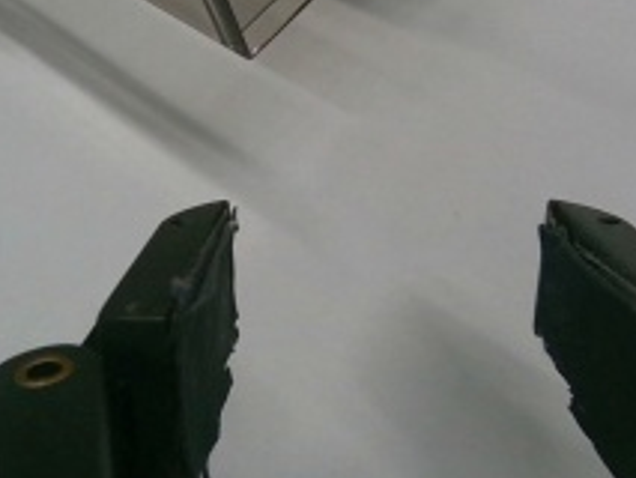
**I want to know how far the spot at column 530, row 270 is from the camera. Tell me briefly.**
Along the camera's viewing axis, the spot at column 530, row 270 is 141 millimeters out.

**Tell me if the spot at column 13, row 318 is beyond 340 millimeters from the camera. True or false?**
false

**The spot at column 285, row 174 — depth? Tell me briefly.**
Looking through the camera, the spot at column 285, row 174 is about 161 millimeters away.

